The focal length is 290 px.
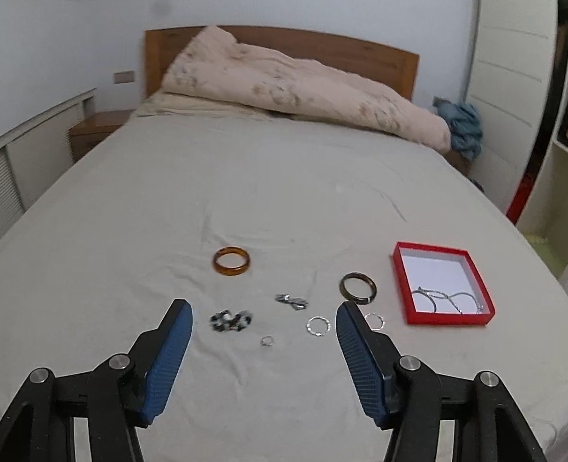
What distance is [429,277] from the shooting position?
0.59m

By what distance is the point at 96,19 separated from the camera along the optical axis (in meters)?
1.28

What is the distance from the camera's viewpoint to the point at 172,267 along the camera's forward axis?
53.5 cm

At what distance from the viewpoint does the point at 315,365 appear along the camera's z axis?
1.346ft

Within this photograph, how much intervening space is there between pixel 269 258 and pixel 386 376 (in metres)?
0.53

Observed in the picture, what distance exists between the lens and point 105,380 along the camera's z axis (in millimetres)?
60

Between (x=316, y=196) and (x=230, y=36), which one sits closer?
(x=316, y=196)

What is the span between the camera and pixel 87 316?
16.02 inches

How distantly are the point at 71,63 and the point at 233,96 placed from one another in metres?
1.15

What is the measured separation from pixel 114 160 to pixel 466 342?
1188 millimetres

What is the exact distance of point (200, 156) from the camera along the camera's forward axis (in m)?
0.97

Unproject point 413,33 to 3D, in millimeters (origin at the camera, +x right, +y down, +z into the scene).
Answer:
(928, -1360, 1519)

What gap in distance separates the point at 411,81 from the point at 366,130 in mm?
710

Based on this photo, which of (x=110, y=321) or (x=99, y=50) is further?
(x=99, y=50)

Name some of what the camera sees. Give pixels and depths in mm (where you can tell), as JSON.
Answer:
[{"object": "dark bangle", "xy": [357, 287]}, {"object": "amber bangle", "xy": [232, 262]}, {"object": "bed sheet", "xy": [258, 193], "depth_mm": 799}, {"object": "red box", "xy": [436, 318], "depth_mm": 470}]

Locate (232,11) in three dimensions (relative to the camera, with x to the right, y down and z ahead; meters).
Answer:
(-0.297, -1.382, 1.415)

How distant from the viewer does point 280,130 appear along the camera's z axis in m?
1.30

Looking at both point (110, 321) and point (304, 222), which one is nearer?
point (110, 321)
